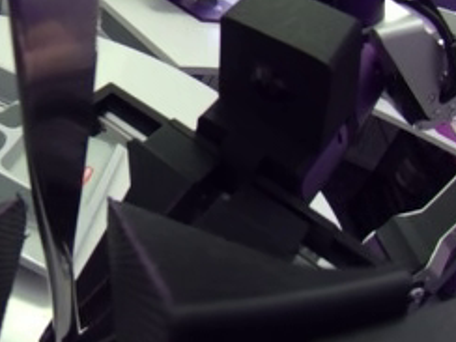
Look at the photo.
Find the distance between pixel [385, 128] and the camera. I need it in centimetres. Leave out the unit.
225.9

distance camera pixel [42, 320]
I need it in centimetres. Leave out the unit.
34.5

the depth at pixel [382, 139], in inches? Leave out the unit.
90.7

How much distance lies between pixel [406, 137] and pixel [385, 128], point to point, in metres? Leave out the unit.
0.253

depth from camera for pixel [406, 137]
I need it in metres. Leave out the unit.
2.017

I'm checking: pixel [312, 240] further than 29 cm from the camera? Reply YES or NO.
NO.

